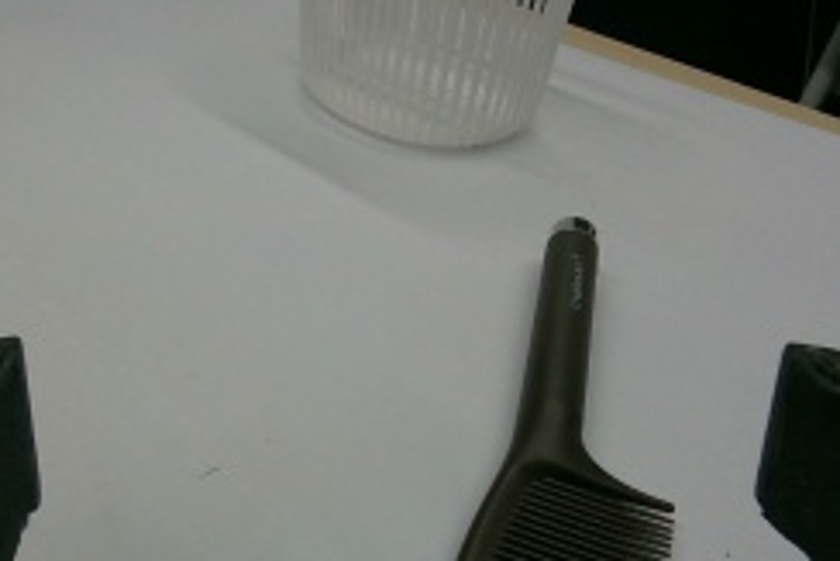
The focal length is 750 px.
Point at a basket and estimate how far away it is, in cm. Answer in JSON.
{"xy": [438, 12], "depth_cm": 30.7}
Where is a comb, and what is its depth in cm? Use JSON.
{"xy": [542, 511], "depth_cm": 19.0}
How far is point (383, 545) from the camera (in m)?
0.19
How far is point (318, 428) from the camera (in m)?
0.22
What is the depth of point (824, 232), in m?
0.32
